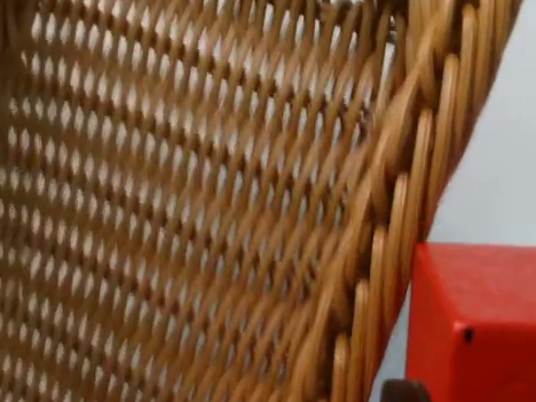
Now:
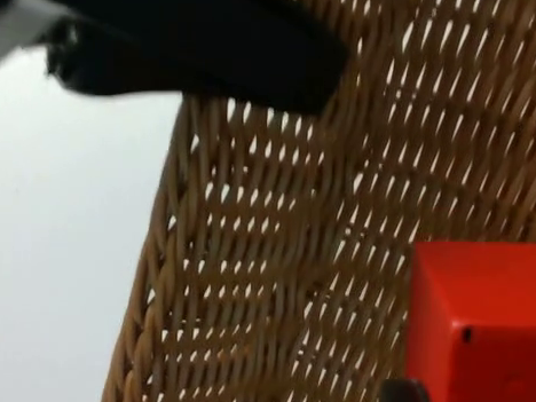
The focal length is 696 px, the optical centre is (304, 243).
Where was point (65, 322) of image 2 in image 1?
out of view
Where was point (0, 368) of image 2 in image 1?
out of view
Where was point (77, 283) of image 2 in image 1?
out of view
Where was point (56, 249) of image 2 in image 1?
out of view
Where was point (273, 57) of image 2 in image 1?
out of view
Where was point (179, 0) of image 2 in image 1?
out of view
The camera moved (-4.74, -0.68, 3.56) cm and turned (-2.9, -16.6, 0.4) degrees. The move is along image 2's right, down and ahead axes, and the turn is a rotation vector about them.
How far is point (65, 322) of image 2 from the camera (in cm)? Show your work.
In image 1: out of view, so can't triangulate
Depth: about 36.3 cm
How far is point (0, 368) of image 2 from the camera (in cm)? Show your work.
In image 1: out of view, so can't triangulate
Depth: about 37.6 cm
